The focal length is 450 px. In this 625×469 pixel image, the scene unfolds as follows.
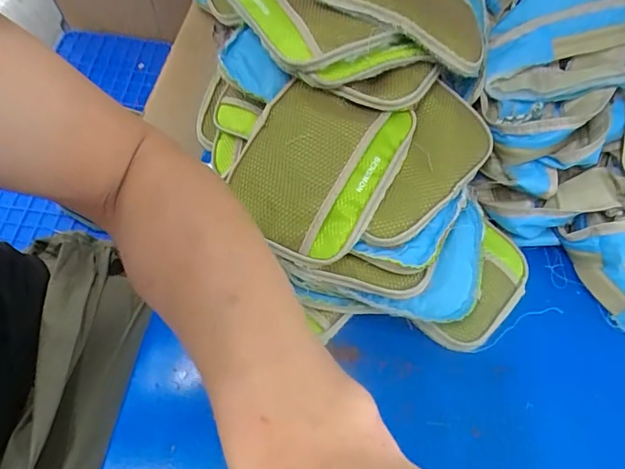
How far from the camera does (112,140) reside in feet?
0.873

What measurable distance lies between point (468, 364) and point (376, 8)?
336 millimetres

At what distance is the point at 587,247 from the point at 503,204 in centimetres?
9.1

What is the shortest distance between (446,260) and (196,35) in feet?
1.556

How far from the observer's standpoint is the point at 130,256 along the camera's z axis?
26.9cm

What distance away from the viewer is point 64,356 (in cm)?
42.4

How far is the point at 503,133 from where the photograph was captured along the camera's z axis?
461 mm

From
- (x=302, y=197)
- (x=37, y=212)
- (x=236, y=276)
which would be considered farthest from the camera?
(x=37, y=212)

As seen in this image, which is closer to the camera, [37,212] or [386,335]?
[386,335]

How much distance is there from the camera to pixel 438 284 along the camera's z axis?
16.17 inches

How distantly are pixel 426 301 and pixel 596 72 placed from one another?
0.334 meters

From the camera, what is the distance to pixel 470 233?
0.431 m

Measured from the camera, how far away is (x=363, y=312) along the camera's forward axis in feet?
1.376

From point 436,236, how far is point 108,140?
0.922 ft

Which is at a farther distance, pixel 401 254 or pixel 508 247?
pixel 508 247

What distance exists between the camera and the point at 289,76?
43.4 centimetres

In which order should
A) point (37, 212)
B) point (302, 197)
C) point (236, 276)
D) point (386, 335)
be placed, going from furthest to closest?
point (37, 212) > point (386, 335) > point (302, 197) > point (236, 276)

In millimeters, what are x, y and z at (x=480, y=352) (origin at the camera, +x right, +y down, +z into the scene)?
(160, 112, 428)

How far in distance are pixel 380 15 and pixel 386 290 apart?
0.244 m

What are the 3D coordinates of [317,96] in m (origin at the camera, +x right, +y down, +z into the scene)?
(0.005, -0.132, 0.429)

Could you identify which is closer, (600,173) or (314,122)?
(314,122)

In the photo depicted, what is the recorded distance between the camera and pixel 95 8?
102.2cm

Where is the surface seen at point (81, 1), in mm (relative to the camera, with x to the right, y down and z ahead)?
(-524, -528, 1026)
